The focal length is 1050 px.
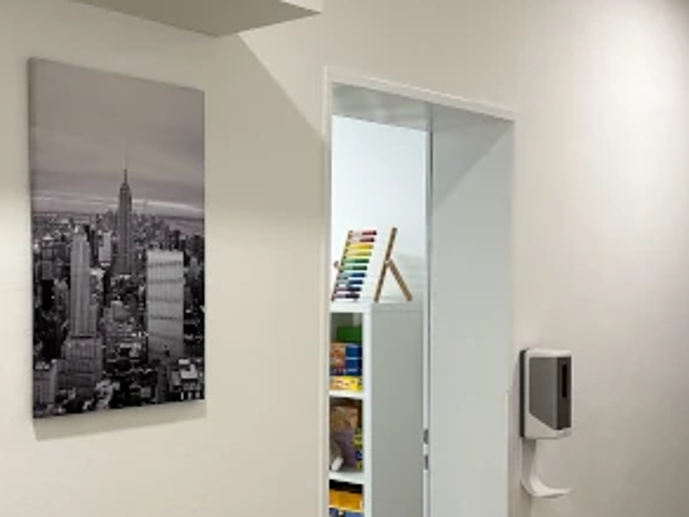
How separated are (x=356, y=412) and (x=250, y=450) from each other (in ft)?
7.03

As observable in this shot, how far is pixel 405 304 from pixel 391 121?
4.74 feet

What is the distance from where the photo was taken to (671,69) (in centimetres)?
416

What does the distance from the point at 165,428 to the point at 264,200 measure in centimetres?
57

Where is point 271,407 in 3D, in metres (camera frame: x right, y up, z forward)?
(-0.16, -0.34, 2.35)

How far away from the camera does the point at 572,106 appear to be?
3509mm

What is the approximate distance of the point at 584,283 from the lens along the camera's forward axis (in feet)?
11.6

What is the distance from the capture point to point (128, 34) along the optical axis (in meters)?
2.02

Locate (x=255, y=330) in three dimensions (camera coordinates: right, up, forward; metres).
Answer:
(-0.20, -0.16, 2.31)

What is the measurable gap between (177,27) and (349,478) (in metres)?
2.65

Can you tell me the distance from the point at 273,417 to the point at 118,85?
32.5 inches

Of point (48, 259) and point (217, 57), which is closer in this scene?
point (48, 259)

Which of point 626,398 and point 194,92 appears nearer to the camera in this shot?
point 194,92

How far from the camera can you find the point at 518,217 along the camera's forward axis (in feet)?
10.4

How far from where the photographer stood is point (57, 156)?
73.5 inches

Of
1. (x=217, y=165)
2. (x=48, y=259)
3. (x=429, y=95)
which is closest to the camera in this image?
(x=48, y=259)

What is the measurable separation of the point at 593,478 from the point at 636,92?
1.36 meters

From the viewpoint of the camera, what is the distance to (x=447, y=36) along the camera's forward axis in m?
2.95

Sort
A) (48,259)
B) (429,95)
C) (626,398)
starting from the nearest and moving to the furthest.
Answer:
(48,259) → (429,95) → (626,398)

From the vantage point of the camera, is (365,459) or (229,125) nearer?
(229,125)

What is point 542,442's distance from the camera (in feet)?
10.9

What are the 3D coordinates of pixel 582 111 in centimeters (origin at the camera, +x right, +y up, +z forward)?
(76, 47, 356)

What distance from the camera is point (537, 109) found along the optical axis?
10.9 ft
